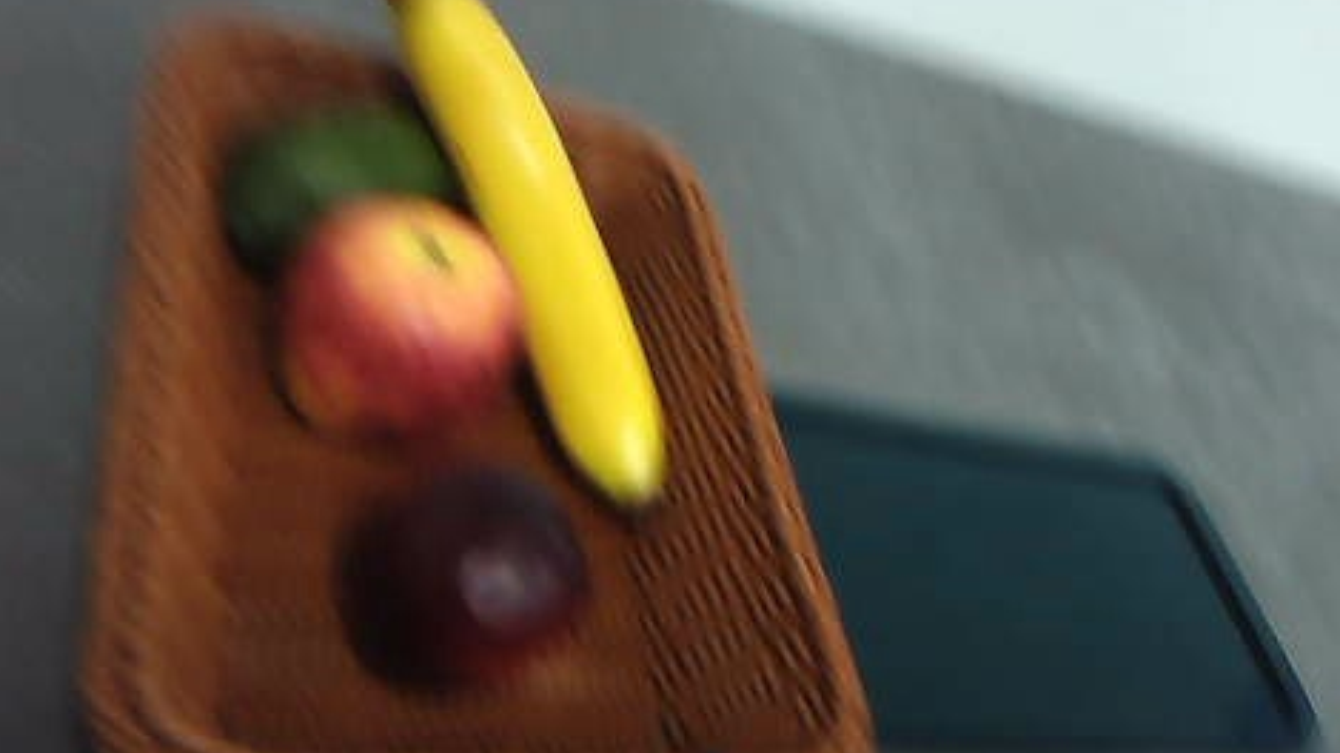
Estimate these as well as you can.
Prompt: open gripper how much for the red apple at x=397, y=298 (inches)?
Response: 2.7 in

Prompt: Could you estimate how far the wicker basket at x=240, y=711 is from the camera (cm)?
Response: 33.2 cm

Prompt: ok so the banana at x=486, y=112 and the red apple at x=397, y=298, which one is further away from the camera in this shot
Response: The banana

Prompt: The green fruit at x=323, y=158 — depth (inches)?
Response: 15.8 in

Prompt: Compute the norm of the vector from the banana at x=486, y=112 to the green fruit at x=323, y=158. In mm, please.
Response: 54 mm

